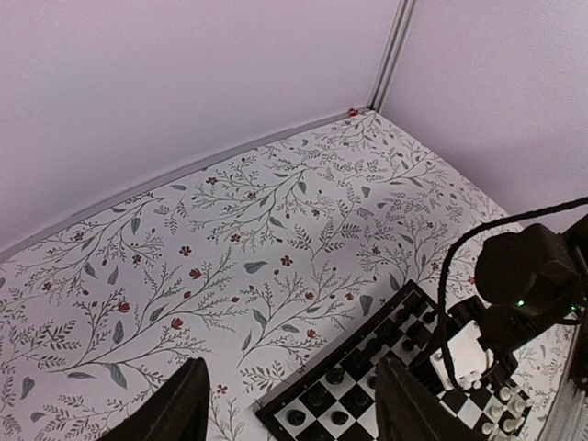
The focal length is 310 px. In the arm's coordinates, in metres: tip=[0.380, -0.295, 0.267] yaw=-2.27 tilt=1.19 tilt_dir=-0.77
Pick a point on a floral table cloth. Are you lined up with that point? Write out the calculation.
Floral table cloth: at (240, 265)
Spot straight below the gripper: (251, 426)
Error right in the picture: about -0.028 m
Error up in the picture: about 0.207 m
Picture right, in the arm's axes = (cos(yaw), sin(yaw)) = (cos(-2.27), sin(-2.27)) = (-0.644, -0.765)
Picture up, in the arm's axes = (-sin(yaw), cos(yaw)) = (0.765, -0.644)
Move = error right * picture right + error up * picture up = -0.028 * (-0.644, -0.765) + 0.207 * (0.765, -0.644) = (0.176, -0.112) m
Target = tip + move = (0.380, -0.295) + (0.176, -0.112) = (0.556, -0.407) m
Distance to move = sqrt(0.176^2 + (-0.112)^2) = 0.209 m
Lined up (within 0.02 m)? 0.209 >= 0.02, so no
